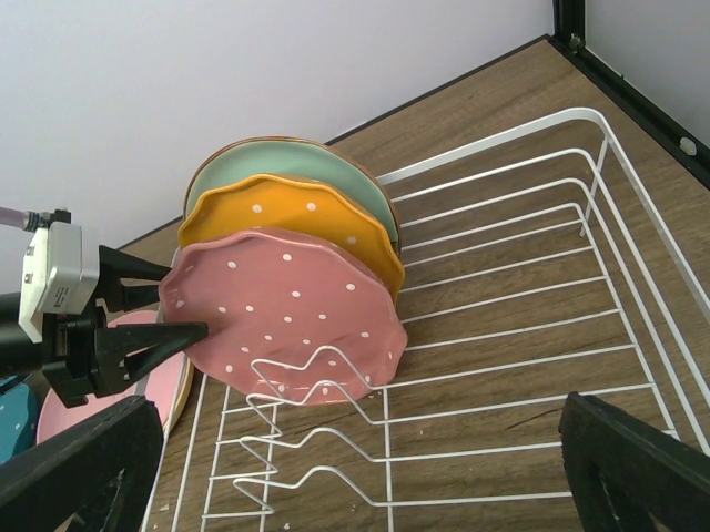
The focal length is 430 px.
- How far does the camera sit from pixel 705,248?
- 34.3 cm.
- How far does the camera sit from pixel 92,307?
- 29.0 cm.
- How far does the camera sit from pixel 354,513?
- 34.2 cm.
- How far does the camera sit from pixel 172,268?
- 32.4 cm.
